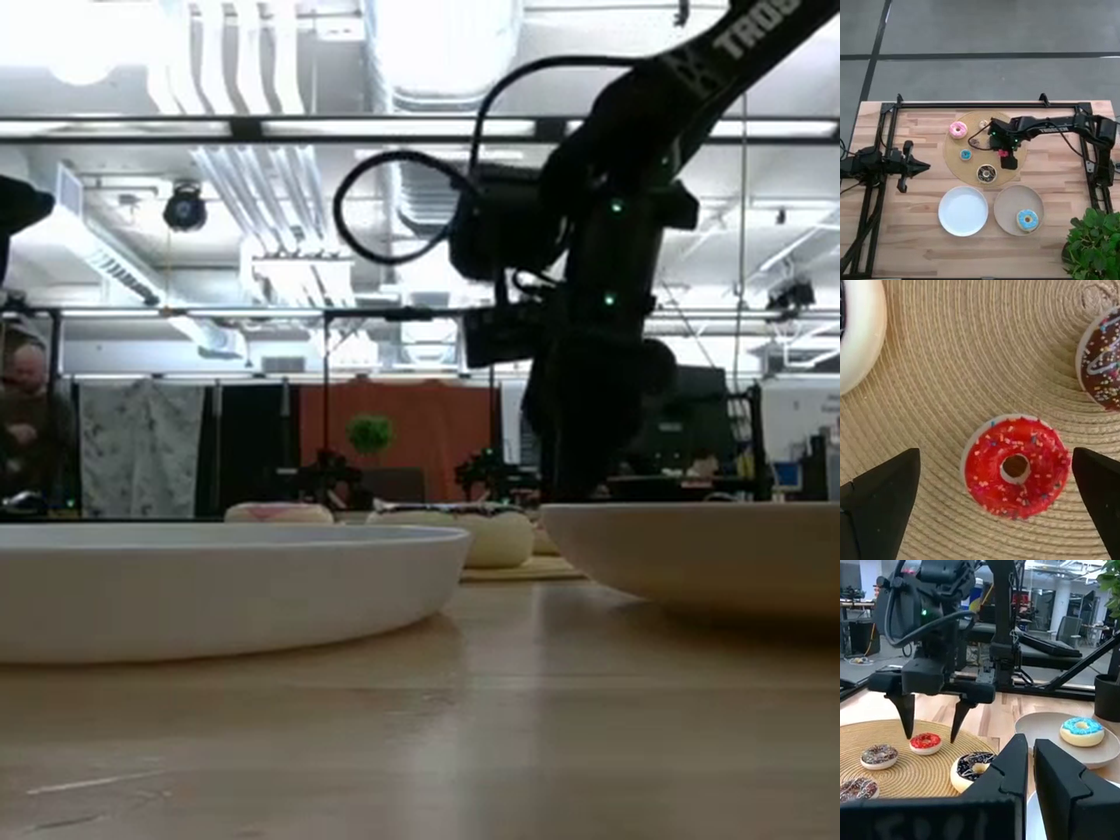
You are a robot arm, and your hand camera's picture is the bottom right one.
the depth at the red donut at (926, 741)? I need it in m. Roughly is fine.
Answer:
0.45 m
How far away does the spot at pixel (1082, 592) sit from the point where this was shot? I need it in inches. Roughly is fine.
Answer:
169 in
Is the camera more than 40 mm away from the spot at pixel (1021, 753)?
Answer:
yep
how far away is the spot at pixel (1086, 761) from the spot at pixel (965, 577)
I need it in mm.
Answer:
359 mm
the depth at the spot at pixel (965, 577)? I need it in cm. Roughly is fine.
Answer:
35 cm
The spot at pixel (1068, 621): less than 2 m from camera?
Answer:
nope
